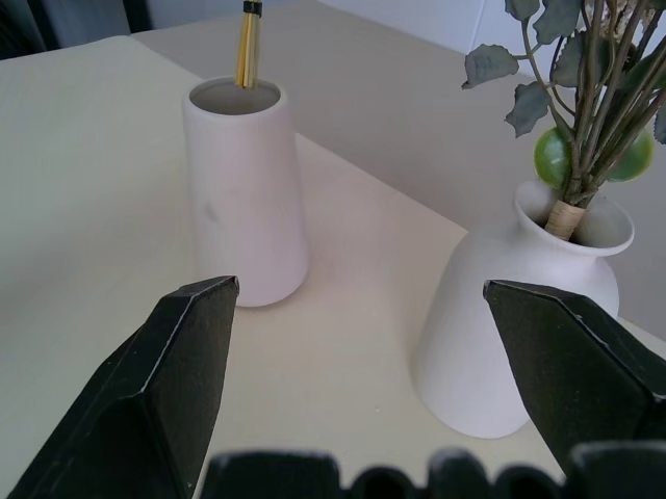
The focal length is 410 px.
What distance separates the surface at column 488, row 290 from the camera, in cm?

10.3 centimetres

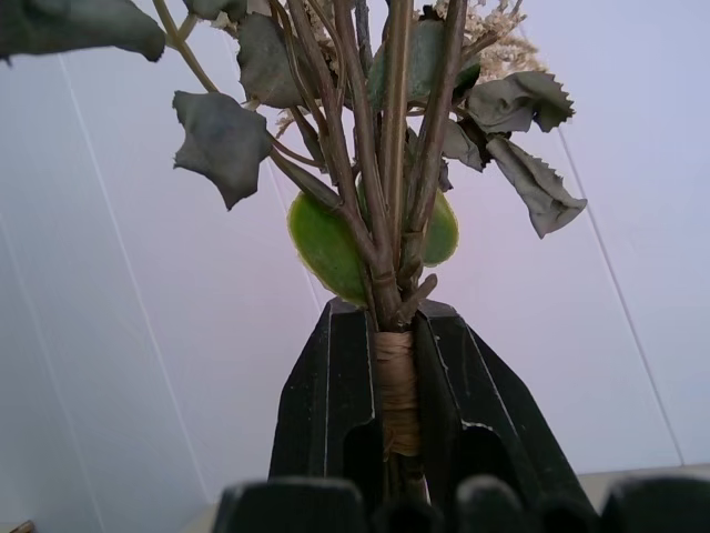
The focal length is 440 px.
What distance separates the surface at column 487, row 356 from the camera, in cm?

7.4 centimetres

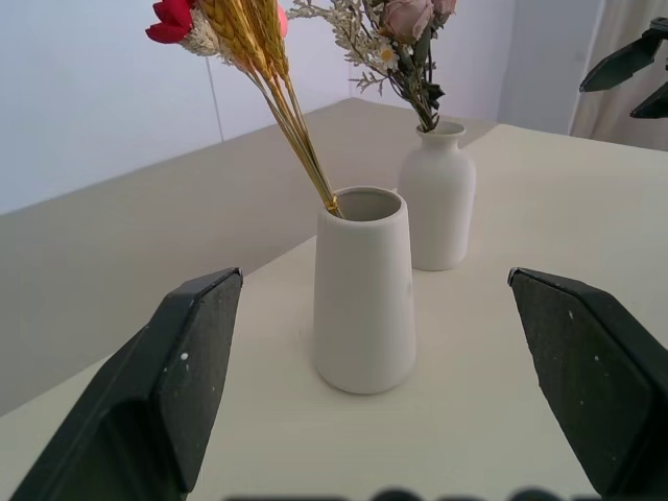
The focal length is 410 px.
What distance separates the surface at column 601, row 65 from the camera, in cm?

31.0 centimetres

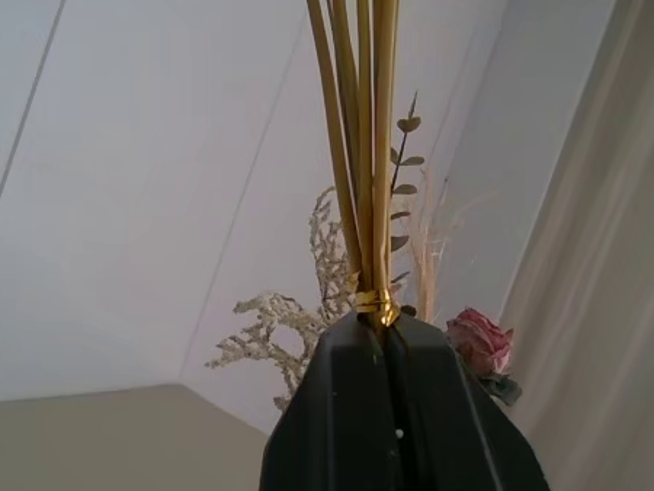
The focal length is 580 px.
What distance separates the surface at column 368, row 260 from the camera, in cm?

9.4 centimetres

